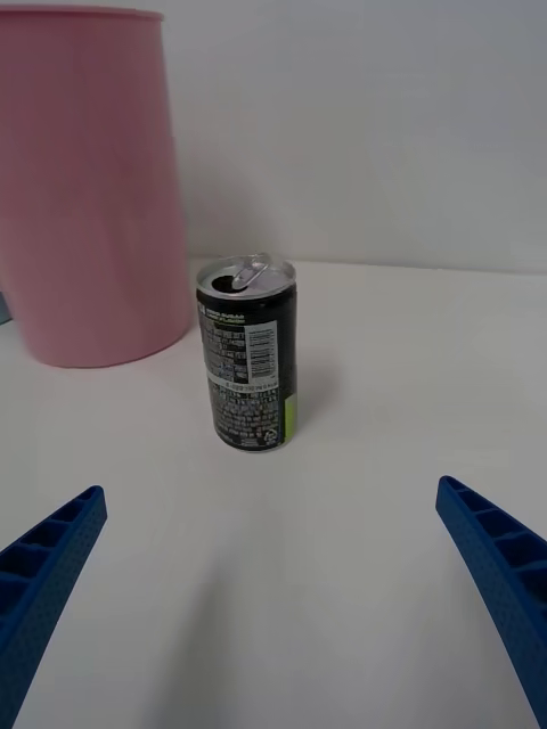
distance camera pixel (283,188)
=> 18.5 inches
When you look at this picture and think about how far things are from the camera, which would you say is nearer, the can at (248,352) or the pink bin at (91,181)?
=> the can
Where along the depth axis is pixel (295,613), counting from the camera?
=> 7.4 inches
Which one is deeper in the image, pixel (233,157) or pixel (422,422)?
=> pixel (233,157)
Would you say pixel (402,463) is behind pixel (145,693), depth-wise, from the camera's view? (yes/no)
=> yes
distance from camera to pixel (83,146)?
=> 10.5 inches
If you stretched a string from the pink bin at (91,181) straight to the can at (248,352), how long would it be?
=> 6.2 inches
